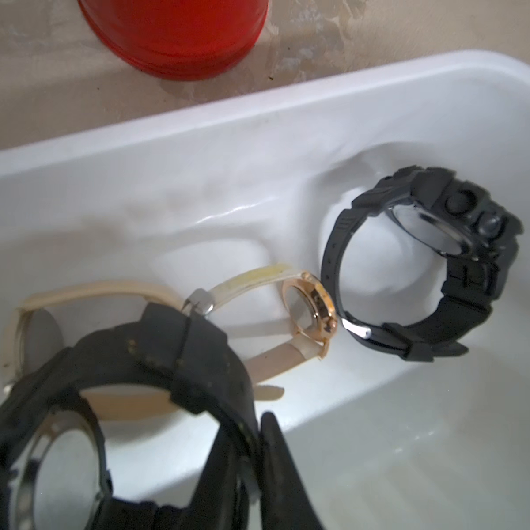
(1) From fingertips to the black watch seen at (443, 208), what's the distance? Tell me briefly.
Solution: 10.0 cm away.
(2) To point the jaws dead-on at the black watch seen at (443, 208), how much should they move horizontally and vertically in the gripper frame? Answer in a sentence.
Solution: Move the gripper 7.2 cm right and 5.3 cm up.
